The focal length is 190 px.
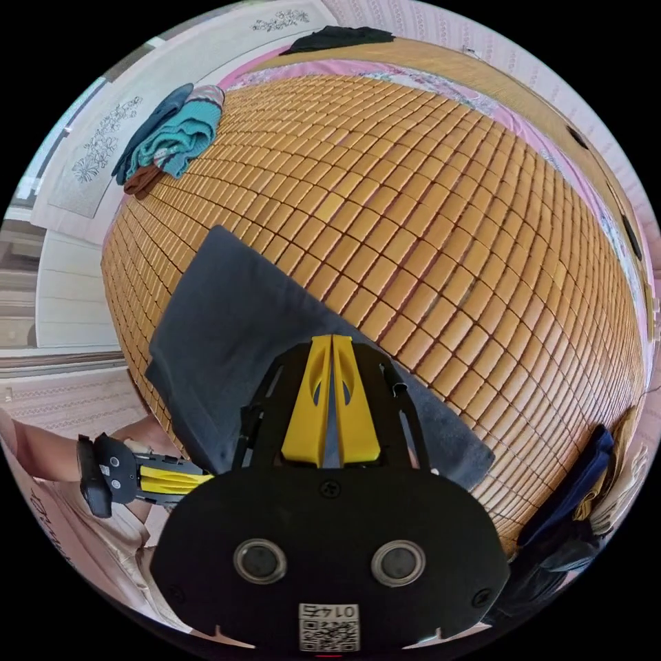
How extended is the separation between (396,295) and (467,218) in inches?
4.60

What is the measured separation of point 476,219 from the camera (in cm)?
14.3

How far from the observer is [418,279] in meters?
0.16

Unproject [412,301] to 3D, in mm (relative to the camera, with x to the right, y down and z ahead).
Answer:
(73, -34, 166)

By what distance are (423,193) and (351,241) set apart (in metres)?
0.10

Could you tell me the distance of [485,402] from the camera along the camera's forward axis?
0.485ft

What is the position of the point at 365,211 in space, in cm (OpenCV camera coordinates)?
(3.4, -12.8, 17.1)

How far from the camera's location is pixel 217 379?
0.21 meters

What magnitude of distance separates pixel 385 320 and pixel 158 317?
13.47 inches

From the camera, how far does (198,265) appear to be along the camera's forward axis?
0.21 metres

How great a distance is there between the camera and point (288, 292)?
0.19m

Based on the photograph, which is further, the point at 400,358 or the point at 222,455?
the point at 222,455

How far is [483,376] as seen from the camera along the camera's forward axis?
5.89 inches

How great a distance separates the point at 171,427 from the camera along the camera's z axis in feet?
0.80

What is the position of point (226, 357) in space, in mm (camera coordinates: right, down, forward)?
(-121, 23, 204)

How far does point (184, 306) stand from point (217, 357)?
0.09 m

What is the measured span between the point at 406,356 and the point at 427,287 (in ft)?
0.22

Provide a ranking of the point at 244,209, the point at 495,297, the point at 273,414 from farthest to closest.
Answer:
the point at 244,209
the point at 495,297
the point at 273,414

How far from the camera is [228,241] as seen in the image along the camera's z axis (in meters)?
0.20

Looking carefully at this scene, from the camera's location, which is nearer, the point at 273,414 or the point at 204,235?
the point at 273,414

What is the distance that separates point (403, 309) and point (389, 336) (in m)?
0.03

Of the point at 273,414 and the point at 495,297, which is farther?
the point at 495,297

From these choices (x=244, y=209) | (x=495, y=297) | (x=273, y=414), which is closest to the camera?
(x=273, y=414)
